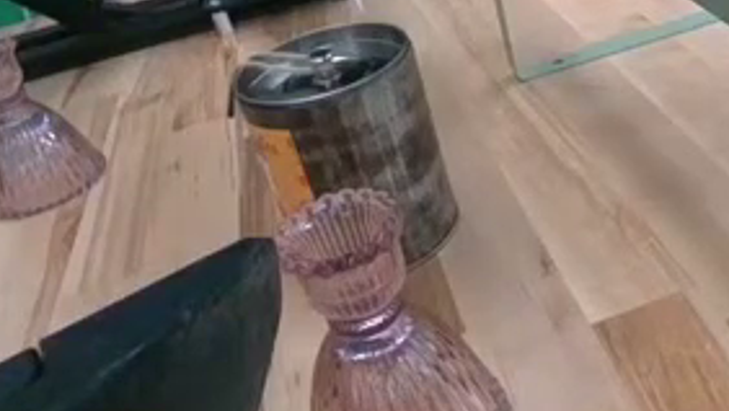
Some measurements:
lens-to-surface at [277, 76] distance: 36 centimetres
the surface at [11, 394] z-depth: 7 centimetres
real distance the surface at [11, 394] to the surface at [277, 76]: 29 centimetres
Euclidean distance the surface at [474, 368] to the surface at [257, 127]: 13 centimetres
